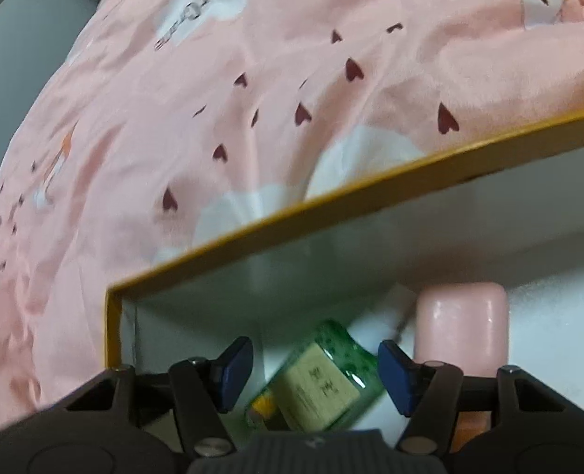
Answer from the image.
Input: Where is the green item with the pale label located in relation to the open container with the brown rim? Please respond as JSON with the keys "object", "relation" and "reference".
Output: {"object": "green item with pale label", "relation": "in", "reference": "open container with brown rim"}
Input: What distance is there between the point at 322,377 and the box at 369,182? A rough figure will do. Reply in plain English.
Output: I get 113 mm.
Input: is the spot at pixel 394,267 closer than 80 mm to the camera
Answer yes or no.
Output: no
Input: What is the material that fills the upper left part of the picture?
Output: It is a pink patterned fabric with dark spots and white shapes.
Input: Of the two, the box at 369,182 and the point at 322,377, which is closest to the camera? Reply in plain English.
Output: Should be the box.
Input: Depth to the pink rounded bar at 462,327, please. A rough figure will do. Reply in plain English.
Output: Somewhere near 125 mm.
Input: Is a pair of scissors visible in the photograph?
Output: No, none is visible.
